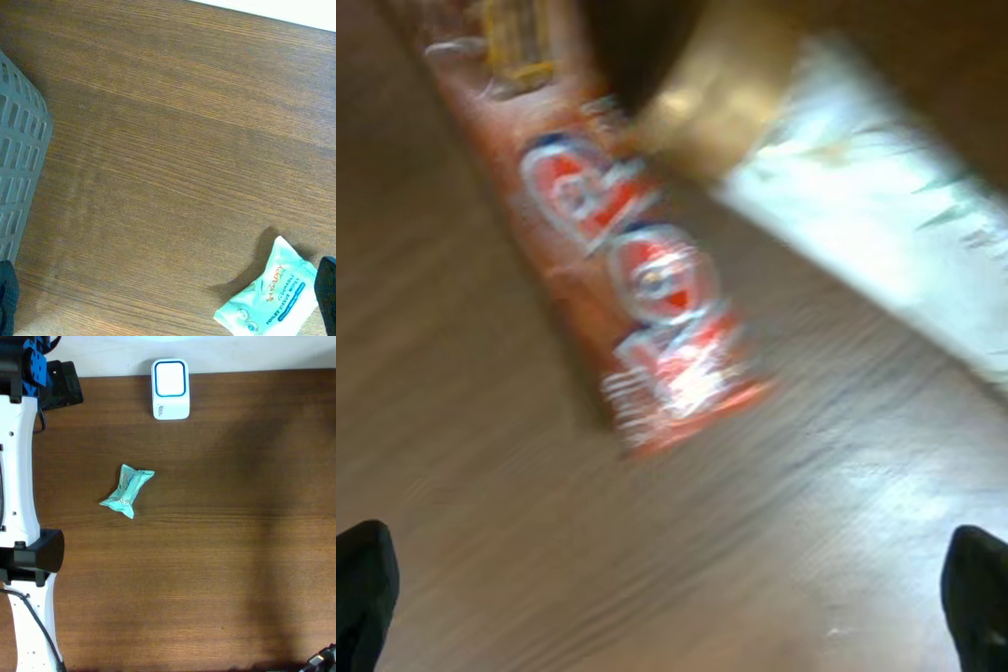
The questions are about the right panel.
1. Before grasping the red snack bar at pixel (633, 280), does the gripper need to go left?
Yes
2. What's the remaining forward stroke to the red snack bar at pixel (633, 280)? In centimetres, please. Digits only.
10.0
